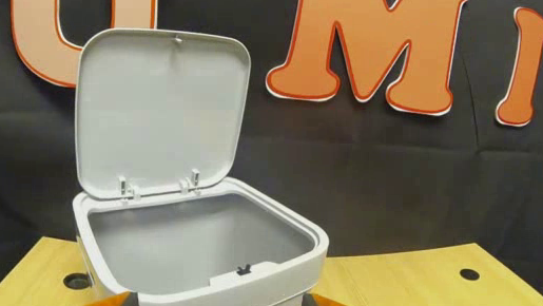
Quick one: depth of the surface at 153,231 (centimetres)? No need to be exact. 40 cm
Let me check the distance from the surface at 369,263 to the surface at 316,134. (in centimetres) No need to be exact. 37 cm
Along the viewing direction, how far away is the surface at 369,263 (centimetres)? No need to be exact. 70 cm
Compute the depth of the surface at 283,290 in camera coordinates. (in centimetres) No need to be exact. 28 cm
